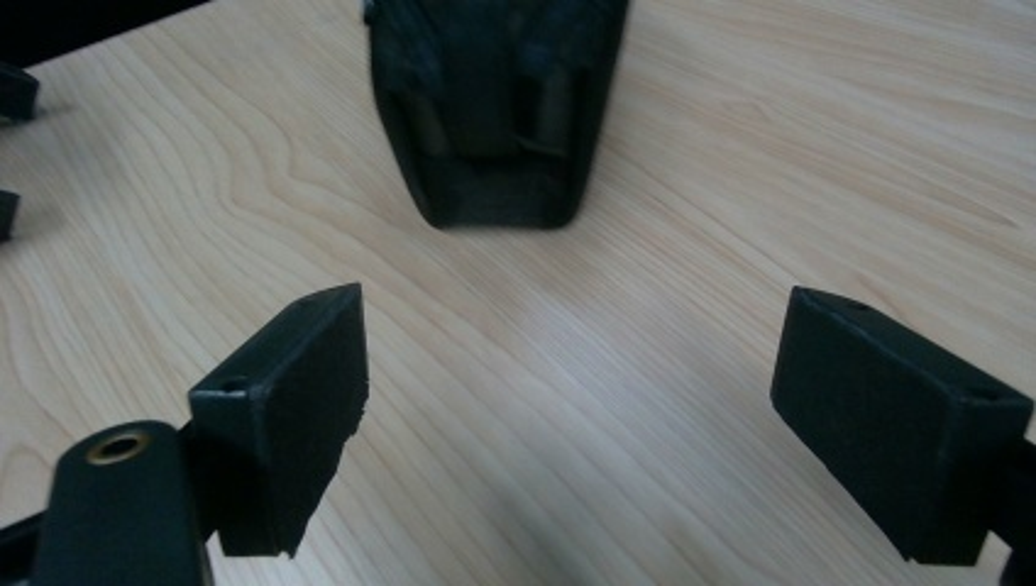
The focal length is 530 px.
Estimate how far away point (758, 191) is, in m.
0.199
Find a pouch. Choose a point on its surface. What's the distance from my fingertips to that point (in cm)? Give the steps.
Where the fingertips would meet: at (559, 323), depth ≈ 11.2 cm
Pouch: at (494, 98), depth ≈ 15.3 cm
Forward = object depth - fingertip depth = 15.3 - 11.2 = 4.1 cm
Right of the fingertips ≈ -1.5 cm
Down from the fingertips ≈ -6.2 cm
Straight-line distance = sqrt(forward^2 + right^2 + down^2) = sqrt(4.1^2 + (-1.5)^2 + (-6.2)^2) = 7.6 cm
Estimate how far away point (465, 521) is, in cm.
13.3
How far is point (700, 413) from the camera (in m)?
0.147
